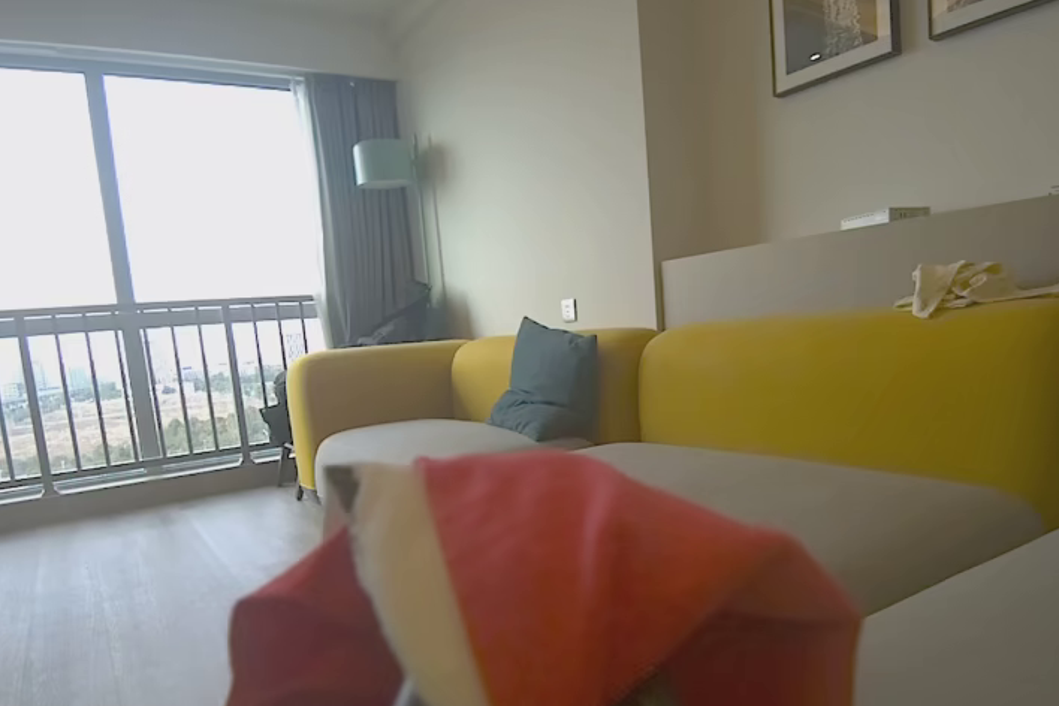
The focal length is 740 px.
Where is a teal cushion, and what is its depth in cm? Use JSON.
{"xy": [545, 409], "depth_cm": 214.4}
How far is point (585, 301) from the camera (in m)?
2.671
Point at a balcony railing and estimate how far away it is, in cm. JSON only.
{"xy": [33, 401], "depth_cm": 300.7}
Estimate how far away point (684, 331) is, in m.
1.903
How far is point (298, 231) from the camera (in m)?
3.548
